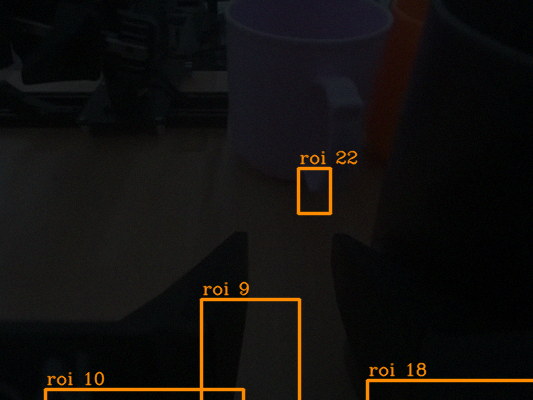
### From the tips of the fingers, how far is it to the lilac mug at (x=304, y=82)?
91 mm.

